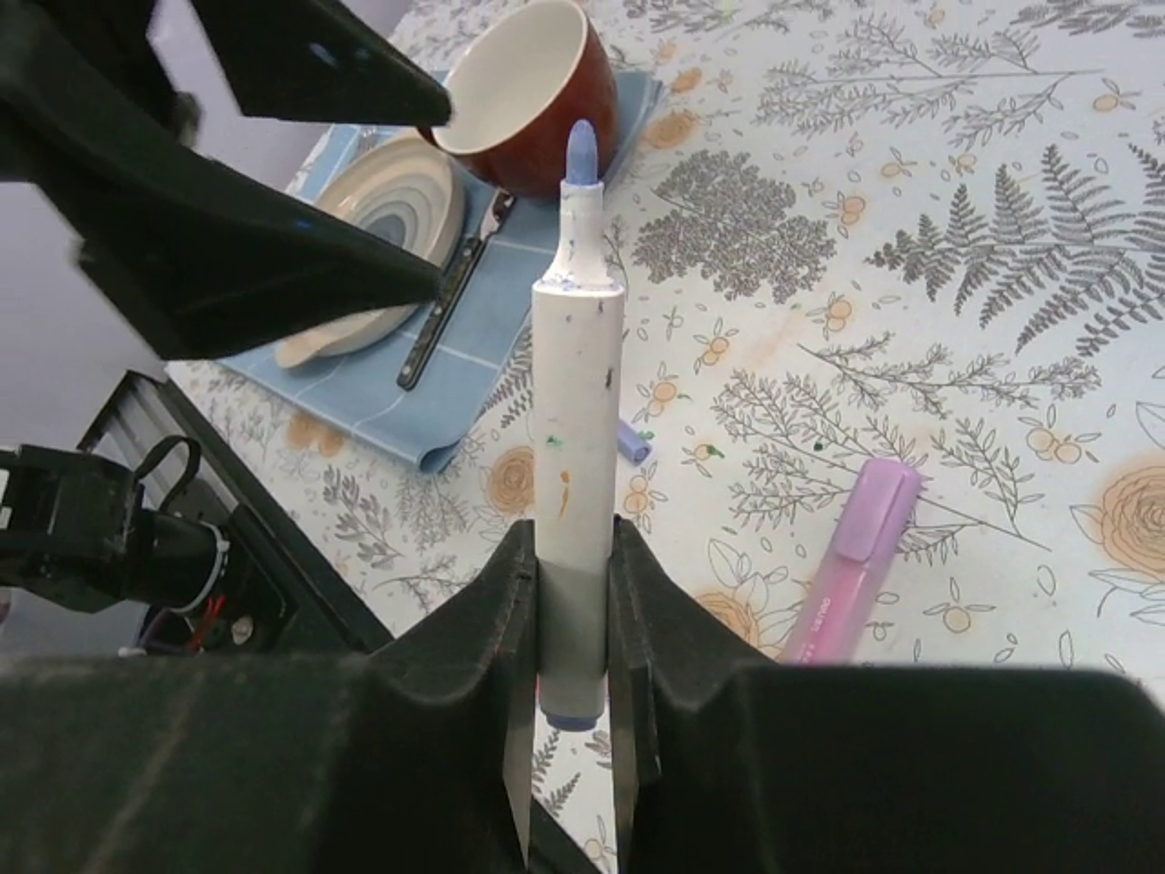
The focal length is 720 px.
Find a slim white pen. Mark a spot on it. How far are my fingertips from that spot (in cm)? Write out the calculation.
Where the fingertips would meet: at (576, 537), depth: about 14.9 cm
Slim white pen: at (576, 317), depth: about 9.6 cm
Ahead = object depth - fingertip depth = 9.6 - 14.9 = -5.3 cm
Right of the fingertips: about 0.0 cm
Down from the fingertips: about -3.6 cm
Distance = sqrt(ahead^2 + right^2 + down^2) = sqrt((-5.3)^2 + 0.0^2 + (-3.6)^2) = 6.4 cm
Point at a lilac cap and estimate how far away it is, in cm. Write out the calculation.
Position in the image: (883, 499)
Edges: (855, 561), (899, 463)
Size in the image = sqrt((899 - 855)^2 + (561 - 463)^2) = 107 px
Actual size: about 4.3 cm
Distance = focal length * actual size / size in the image = 720 * 4.3 / 107 = 28.9 cm
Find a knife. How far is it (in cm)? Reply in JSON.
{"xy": [466, 259], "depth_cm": 49.1}
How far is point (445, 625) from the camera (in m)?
0.090
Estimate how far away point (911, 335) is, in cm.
31.6
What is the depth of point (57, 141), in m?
0.145
